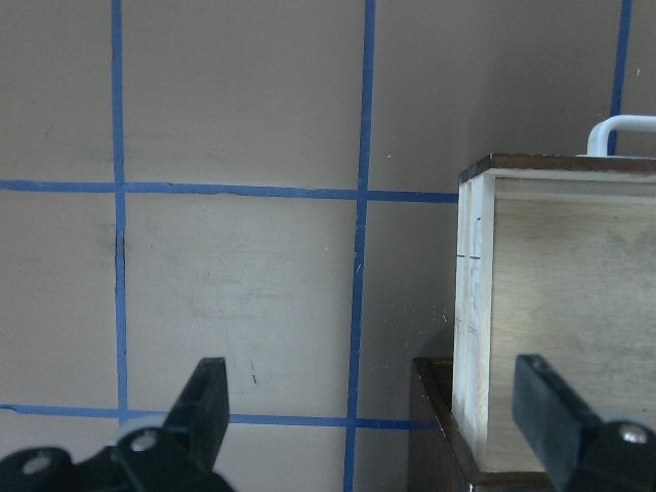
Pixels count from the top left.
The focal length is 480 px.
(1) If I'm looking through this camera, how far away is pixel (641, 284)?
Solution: 36.0 cm
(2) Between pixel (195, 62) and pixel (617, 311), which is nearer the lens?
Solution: pixel (617, 311)
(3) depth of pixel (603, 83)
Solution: 45.4 cm
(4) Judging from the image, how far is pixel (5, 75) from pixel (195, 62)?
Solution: 18.3 cm
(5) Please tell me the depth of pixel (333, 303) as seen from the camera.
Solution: 47.8 cm
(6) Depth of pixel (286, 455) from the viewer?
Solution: 49.7 cm
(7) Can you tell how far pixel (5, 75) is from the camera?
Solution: 45.4 cm
